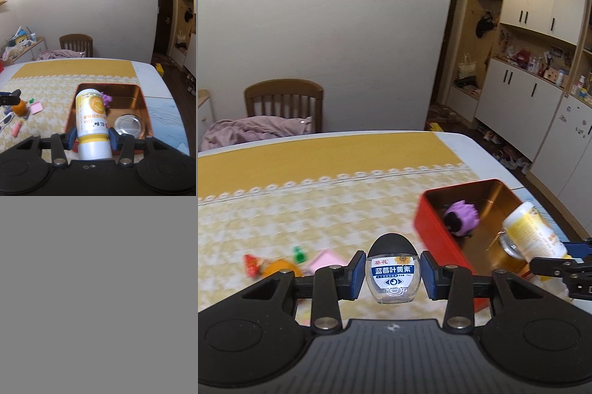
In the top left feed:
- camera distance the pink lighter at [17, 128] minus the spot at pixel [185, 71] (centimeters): -166
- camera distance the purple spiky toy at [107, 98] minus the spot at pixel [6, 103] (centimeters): 17
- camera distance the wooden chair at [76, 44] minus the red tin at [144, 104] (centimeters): 86
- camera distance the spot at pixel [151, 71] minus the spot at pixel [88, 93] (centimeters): 35
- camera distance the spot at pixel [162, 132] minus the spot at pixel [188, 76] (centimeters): -150
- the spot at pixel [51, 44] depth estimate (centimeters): 117
